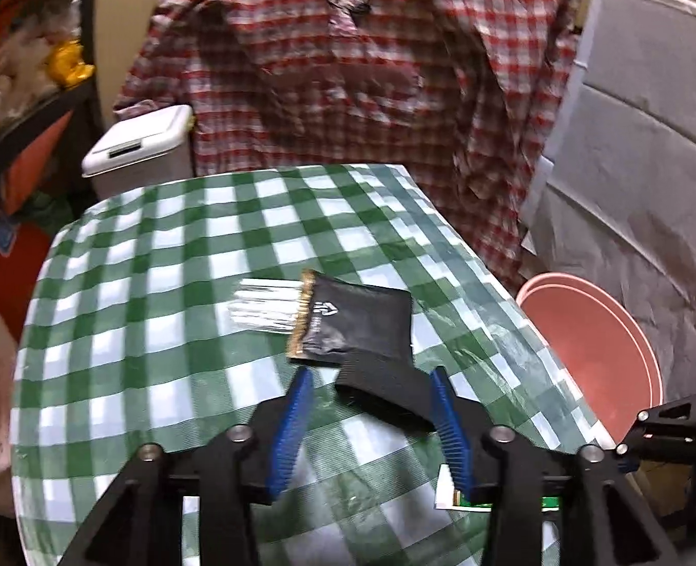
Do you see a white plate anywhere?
no
Do you see a black foil sachet anywhere?
yes
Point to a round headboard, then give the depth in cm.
This image doesn't seem to have a round headboard in it.
Tell me how far into the scene the spot at (556, 126) sits, measured from the camera. Reply in plain English.
The distance between the camera and the spot at (556, 126) comes out to 39.2 cm.
Depth estimate for the spot at (366, 522), please. Reply in plain English.
The spot at (366, 522) sits 13.7 cm from the camera.
